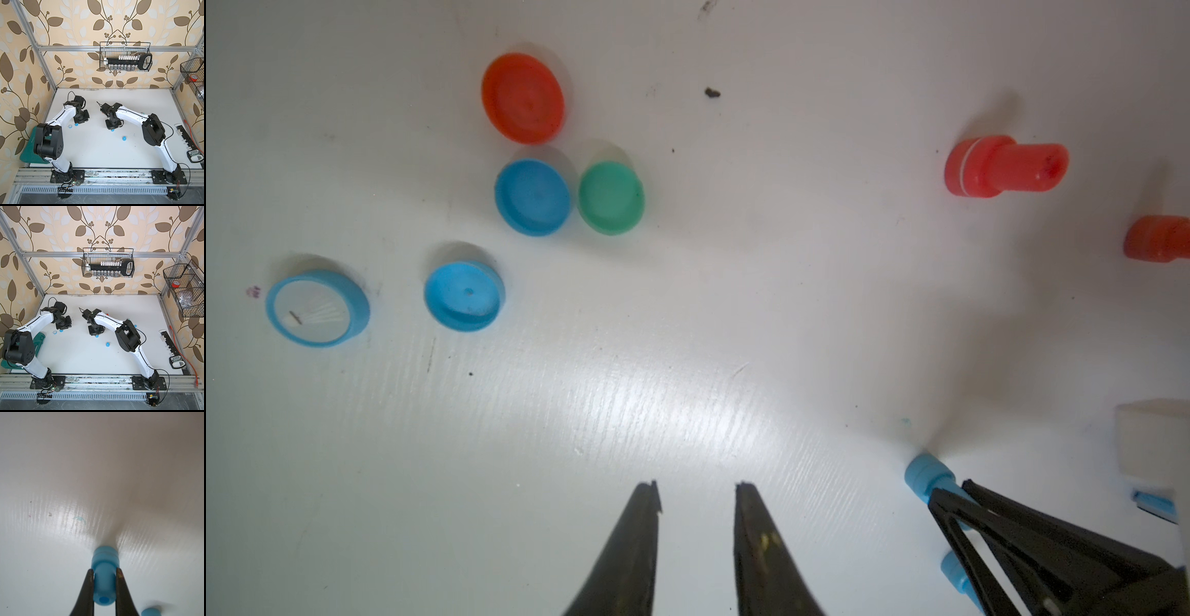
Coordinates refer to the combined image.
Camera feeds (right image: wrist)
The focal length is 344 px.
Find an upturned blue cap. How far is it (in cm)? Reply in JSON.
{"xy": [317, 309], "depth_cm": 12.4}
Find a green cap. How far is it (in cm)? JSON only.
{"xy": [611, 199], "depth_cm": 13.8}
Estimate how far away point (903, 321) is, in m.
0.194
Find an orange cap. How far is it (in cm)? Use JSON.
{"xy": [521, 98], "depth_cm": 12.3}
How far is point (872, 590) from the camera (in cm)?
26.1
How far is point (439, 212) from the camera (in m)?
0.129
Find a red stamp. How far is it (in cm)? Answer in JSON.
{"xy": [1004, 166], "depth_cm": 15.1}
